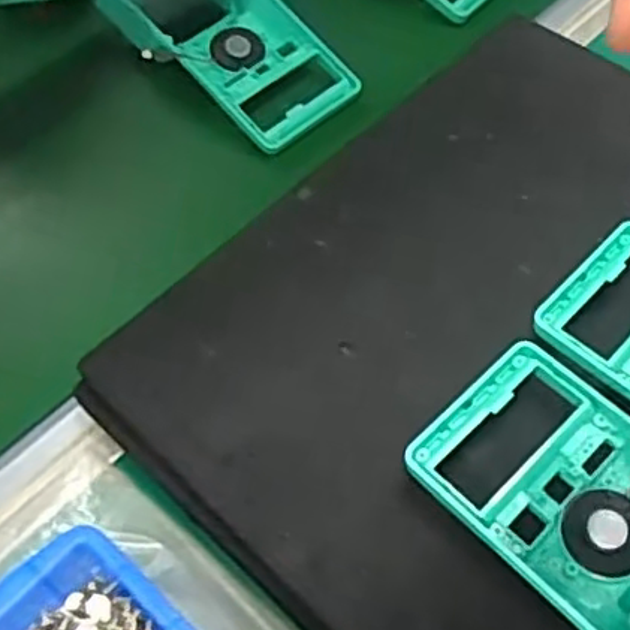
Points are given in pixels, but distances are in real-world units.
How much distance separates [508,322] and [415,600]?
13.9 cm

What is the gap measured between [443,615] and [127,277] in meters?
0.346

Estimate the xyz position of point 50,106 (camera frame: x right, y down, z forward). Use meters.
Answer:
(-0.176, -0.140, 0.573)

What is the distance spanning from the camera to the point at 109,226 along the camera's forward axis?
0.577 meters

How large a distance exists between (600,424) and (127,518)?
0.691 feet

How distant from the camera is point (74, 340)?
59.0 centimetres

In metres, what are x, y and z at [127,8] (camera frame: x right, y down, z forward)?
(-0.119, -0.196, 0.540)

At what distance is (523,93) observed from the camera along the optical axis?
0.480 m

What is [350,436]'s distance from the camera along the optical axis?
375 mm

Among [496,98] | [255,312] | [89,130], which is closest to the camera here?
[255,312]

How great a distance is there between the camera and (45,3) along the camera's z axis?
0.616 m

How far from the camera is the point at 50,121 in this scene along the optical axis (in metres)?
0.571

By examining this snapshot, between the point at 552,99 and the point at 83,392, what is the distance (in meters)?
0.301

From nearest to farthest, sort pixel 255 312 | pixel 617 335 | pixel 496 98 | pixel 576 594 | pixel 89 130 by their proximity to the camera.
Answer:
pixel 576 594 < pixel 617 335 < pixel 255 312 < pixel 496 98 < pixel 89 130

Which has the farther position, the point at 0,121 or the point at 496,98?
the point at 0,121

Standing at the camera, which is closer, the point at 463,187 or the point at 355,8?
the point at 463,187

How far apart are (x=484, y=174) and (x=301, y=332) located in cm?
13.8

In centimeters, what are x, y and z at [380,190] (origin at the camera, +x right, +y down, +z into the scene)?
(3.6, -6.8, 45.2)

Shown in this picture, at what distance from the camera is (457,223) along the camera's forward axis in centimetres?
43.6

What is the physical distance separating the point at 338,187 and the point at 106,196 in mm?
192

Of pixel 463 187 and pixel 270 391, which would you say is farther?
pixel 463 187

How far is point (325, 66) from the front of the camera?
0.537m

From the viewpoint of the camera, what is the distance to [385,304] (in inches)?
16.33
